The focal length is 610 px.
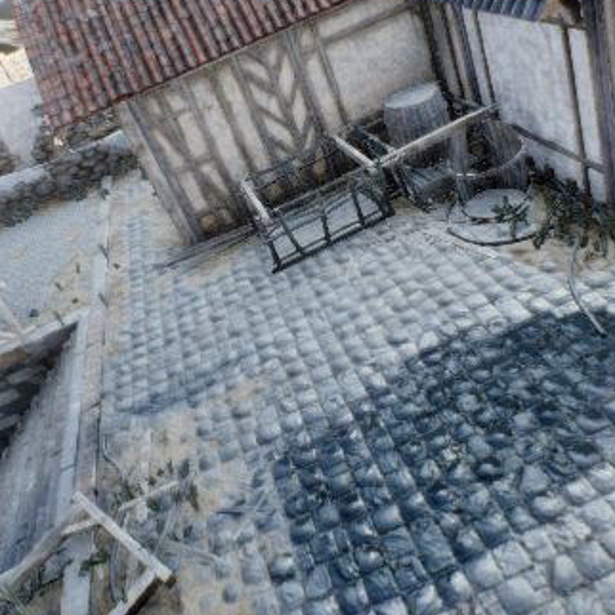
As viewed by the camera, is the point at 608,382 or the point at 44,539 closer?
the point at 608,382

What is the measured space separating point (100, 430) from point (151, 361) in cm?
117

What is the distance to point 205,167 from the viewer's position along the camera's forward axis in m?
9.93

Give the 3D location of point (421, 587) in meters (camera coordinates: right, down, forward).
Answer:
(0.86, 2.12, 5.22)

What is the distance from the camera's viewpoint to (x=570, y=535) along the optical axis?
203 inches

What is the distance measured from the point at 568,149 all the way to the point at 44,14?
8.19 m

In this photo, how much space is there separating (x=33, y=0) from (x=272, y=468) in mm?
8222

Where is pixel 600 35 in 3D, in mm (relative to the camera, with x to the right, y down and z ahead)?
(3023, -2845, 6165)

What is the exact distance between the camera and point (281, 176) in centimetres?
999

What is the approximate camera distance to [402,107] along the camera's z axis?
30.5 ft

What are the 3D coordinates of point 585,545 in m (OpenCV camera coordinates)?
(2.06, 1.72, 5.06)

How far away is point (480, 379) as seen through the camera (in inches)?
257

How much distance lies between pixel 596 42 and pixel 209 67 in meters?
5.45

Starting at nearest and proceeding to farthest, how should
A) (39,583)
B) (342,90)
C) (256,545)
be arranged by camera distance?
(256,545) < (39,583) < (342,90)

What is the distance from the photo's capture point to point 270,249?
29.2 feet

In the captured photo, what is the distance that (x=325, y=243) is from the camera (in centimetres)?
920

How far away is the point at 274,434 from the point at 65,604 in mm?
2498

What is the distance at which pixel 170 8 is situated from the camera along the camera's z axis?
9.04 meters

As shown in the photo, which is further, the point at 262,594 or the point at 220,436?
the point at 220,436

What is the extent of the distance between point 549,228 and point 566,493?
366cm

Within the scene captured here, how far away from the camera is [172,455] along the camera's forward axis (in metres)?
7.15

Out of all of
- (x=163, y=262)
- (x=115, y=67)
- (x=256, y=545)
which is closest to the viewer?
(x=256, y=545)

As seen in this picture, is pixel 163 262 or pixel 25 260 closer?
pixel 163 262
